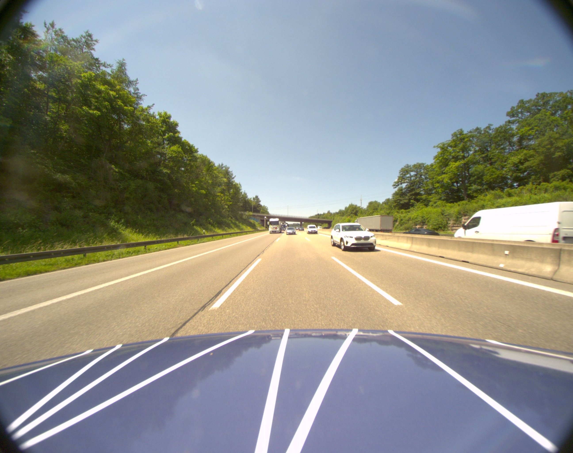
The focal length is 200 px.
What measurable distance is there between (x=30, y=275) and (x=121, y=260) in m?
3.69

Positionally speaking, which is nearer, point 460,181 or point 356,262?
point 356,262

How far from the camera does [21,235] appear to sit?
1049cm

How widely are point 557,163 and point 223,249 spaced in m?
55.1

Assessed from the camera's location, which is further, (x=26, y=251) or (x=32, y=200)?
(x=32, y=200)

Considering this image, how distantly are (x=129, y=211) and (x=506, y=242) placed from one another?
92.9 feet

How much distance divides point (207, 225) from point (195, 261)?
25.3 metres

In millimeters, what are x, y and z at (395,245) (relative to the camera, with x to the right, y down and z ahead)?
(6813, 1056, 12760)

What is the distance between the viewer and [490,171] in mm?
42528

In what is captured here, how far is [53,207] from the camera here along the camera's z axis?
14.1 metres

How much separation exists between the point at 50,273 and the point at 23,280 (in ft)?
2.54

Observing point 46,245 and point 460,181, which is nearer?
point 46,245

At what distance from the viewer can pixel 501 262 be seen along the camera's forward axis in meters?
6.34

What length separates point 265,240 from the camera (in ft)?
78.8

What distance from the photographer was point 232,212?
2486 inches

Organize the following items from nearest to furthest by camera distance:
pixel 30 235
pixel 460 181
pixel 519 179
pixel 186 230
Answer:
pixel 30 235 < pixel 186 230 < pixel 519 179 < pixel 460 181

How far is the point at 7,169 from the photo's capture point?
42.7 ft

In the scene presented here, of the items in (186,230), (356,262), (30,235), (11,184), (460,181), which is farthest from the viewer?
(460,181)

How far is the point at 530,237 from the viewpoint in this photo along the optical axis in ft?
29.7

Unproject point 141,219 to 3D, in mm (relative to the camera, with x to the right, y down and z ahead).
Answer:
(-14882, -941, 20497)

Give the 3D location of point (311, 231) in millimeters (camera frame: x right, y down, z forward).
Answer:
(4777, 651, 40266)

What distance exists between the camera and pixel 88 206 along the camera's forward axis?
55.2ft

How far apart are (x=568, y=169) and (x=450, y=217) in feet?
55.9
